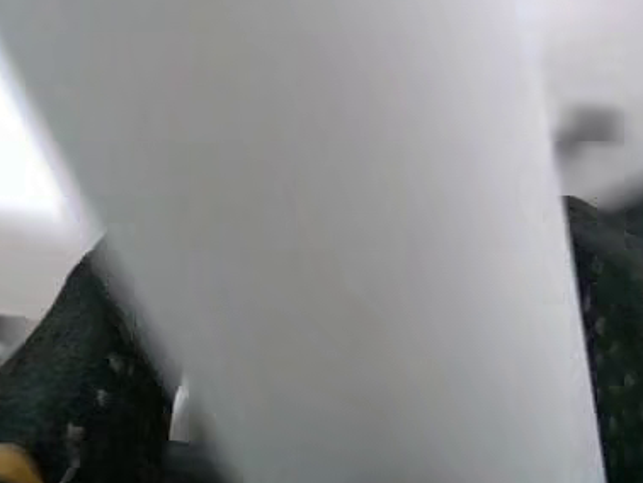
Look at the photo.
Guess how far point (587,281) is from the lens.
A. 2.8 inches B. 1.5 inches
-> A
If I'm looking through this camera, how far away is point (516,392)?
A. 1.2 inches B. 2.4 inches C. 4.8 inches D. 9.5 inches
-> B
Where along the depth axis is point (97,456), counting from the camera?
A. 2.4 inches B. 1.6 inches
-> A
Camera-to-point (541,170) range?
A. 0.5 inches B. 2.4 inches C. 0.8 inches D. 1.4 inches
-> B
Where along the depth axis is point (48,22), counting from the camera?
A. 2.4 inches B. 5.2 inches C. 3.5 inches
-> A
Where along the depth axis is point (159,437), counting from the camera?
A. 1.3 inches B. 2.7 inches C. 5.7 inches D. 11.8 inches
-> B
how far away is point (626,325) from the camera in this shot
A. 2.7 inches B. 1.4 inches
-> A
